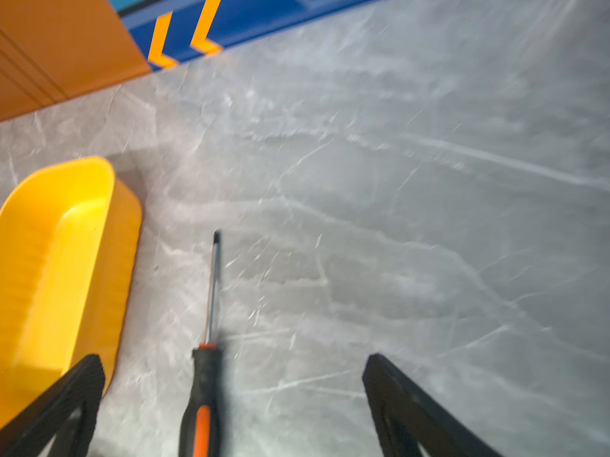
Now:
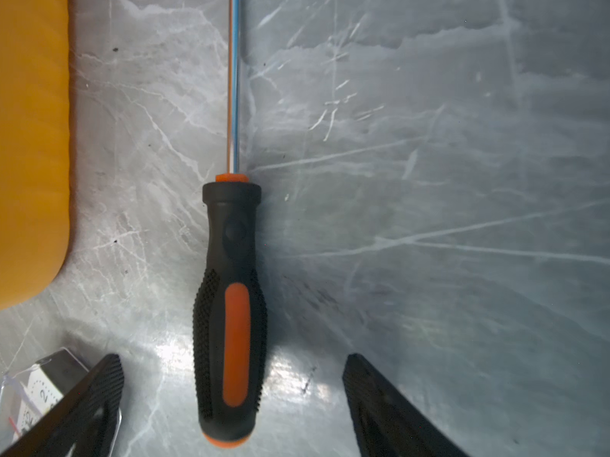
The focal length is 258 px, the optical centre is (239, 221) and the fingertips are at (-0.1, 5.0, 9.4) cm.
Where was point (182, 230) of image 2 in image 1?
[179, 373]
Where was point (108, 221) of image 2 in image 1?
[137, 365]
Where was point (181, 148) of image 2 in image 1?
[184, 323]
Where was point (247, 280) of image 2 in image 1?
[209, 405]
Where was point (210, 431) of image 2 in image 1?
out of view
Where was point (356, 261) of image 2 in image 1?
[270, 396]
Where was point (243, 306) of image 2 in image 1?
[206, 421]
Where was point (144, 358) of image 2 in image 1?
out of view
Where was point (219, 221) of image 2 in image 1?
[198, 371]
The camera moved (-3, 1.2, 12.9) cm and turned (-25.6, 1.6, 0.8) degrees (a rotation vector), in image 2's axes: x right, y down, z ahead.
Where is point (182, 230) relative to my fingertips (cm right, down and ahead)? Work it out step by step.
Same point in image 1: (179, 373)
Lens distortion: small, but non-square pixels can throw off triangulation
Estimated depth ≈ 13.1 cm
Right of the camera = (x − centre x) × depth ÷ focal length = (182 − 239) × 13.1 ÷ 258 = -2.9 cm
Down from the camera = (y − centre y) × depth ÷ focal length = (230 − 221) × 13.1 ÷ 258 = 0.5 cm
From the fingertips = (right, down, depth) − fingertips = (-2.9, 0.5, 13.1) − (-0.1, 5.0, 9.4) = (-2.8, -4.5, 3.7) cm
Would closing now pinch that exact spot? no
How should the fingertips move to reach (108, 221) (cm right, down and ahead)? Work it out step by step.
Same point in image 1: (137, 365)
Lens distortion: small
Corrected for the turn = (137, 365) rotated by (25.6, -1.6, -0.8) degrees = (143, 239)
Disparity in x = 143 − 108 = 35 px
Pixels from centre = 143 − 239 = -96 px
Depth = (focal length × move right − pixels from centre × move ahead) ÷ disparity = (258 × (-3) − (-96) × 12.9) ÷ 35 = (-774 − (-1238.4)) ÷ 35 = 464.4 ÷ 35 = 13.3 cm
Right of the camera = (x − centre x) × depth ÷ focal length = (108 − 239) × 13.3 ÷ 258 = -6.8 cm
Down from the camera = (y − centre y) × depth ÷ focal length = (221 − 221) × 13.3 ÷ 258 = 0.0 cm
From the fingertips = (right, down, depth) − fingertips = (-6.8, 0.0, 13.3) − (-0.1, 5.0, 9.4) = (-6.7, -5.0, 3.9) cm
Would closing now pinch that exact spot? no
